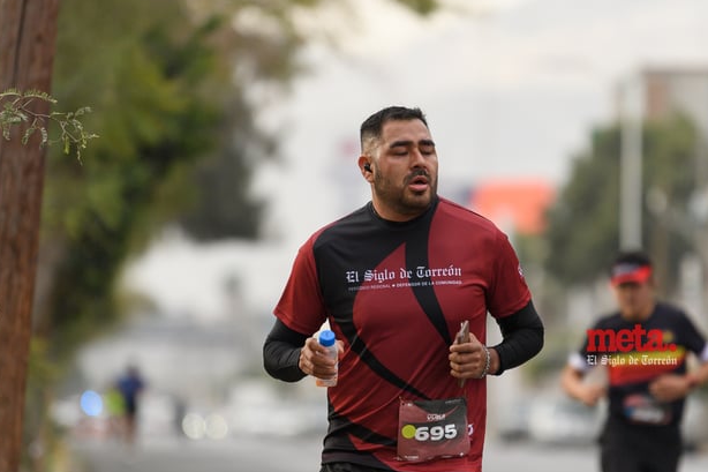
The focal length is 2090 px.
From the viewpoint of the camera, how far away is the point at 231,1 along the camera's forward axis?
80.7 ft

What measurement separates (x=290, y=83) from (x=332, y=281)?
2521 centimetres

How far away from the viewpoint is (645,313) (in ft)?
36.6

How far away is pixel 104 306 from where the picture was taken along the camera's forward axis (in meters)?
40.6

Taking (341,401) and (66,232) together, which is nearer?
(341,401)

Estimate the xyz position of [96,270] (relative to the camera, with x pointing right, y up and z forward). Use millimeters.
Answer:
(-3811, -512, 30921)

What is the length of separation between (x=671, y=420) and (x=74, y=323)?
25.3m

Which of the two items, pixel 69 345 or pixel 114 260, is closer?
pixel 114 260

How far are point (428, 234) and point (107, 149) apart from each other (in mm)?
15876

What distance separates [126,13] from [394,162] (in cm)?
1372

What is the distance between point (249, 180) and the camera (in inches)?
1613

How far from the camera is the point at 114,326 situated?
6008 cm

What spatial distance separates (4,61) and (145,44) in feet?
48.6

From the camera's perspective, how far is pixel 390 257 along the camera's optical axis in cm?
637

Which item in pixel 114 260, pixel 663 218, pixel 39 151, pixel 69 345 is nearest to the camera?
pixel 39 151

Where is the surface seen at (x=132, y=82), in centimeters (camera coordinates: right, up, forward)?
(-215, 149, 2029)

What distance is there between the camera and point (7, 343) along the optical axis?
852 cm

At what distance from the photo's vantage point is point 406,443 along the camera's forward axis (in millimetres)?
6247

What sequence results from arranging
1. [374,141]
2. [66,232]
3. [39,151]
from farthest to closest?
1. [66,232]
2. [39,151]
3. [374,141]

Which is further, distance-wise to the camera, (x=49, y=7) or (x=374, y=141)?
(x=49, y=7)

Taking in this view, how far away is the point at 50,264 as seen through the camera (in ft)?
81.6

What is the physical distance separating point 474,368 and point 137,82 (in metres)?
14.9

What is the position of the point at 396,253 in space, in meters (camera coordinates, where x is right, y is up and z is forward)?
(0.13, -0.05, 6.37)
